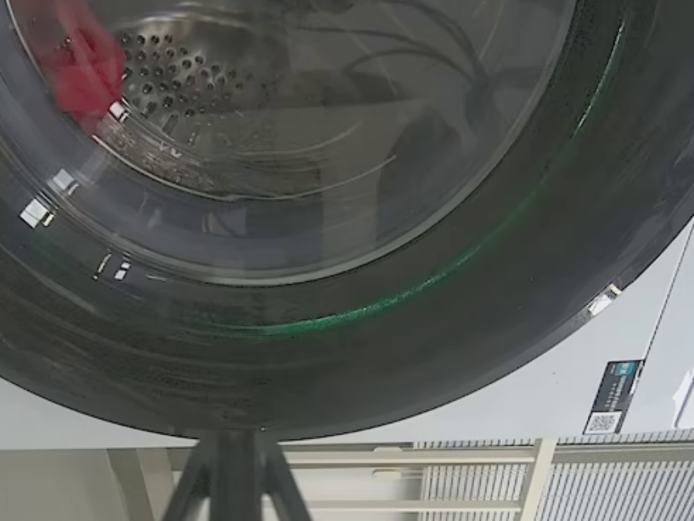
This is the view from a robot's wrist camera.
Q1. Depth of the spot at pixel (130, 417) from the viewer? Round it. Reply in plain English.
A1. It's 39 centimeters away.

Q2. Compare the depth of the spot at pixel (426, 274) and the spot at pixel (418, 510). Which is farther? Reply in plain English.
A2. The spot at pixel (418, 510) is deeper.

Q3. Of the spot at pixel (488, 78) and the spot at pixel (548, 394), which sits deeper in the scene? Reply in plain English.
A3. The spot at pixel (548, 394) is the farther one.

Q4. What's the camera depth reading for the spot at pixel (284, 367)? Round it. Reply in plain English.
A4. The spot at pixel (284, 367) sits about 39 centimeters away.

